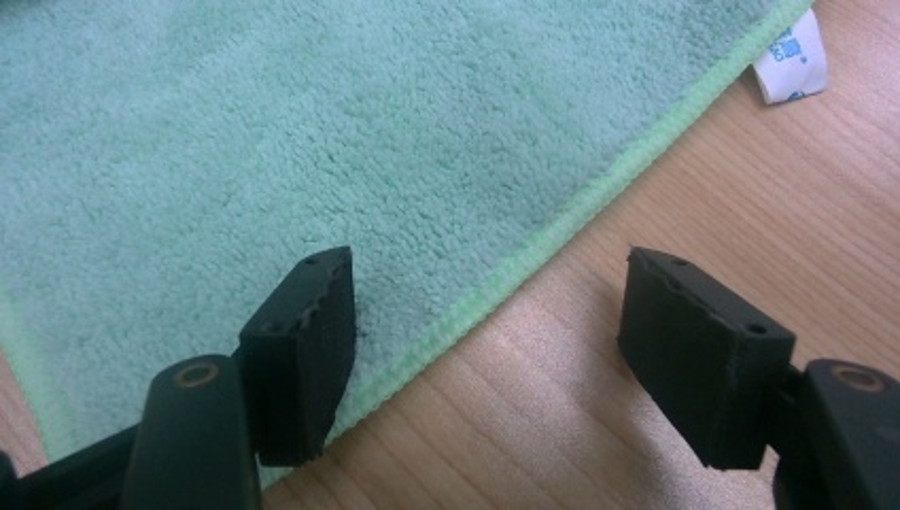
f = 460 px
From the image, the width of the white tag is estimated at 21 mm.
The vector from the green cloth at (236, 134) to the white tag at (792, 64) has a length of 170 mm.
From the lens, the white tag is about 139 mm away.
